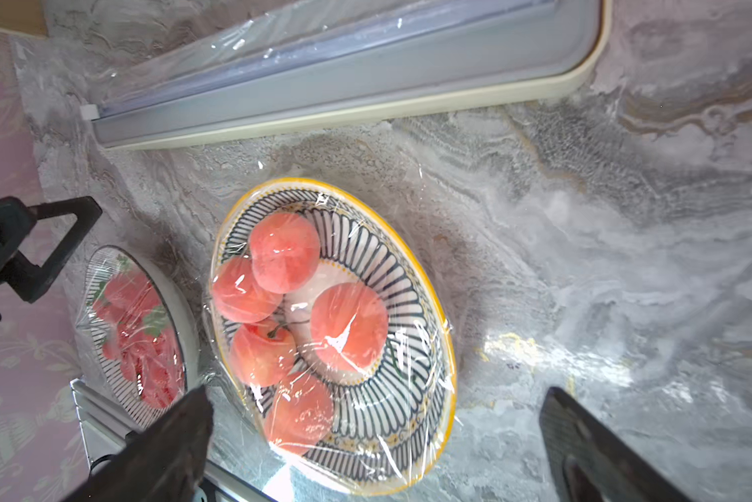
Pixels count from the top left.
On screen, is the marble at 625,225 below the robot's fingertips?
no
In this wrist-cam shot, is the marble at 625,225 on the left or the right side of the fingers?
right
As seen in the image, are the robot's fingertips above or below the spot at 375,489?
above
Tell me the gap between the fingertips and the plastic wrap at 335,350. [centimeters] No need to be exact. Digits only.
11
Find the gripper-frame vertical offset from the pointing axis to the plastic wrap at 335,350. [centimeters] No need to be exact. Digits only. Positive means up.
-7
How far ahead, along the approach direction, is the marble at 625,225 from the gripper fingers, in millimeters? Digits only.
80
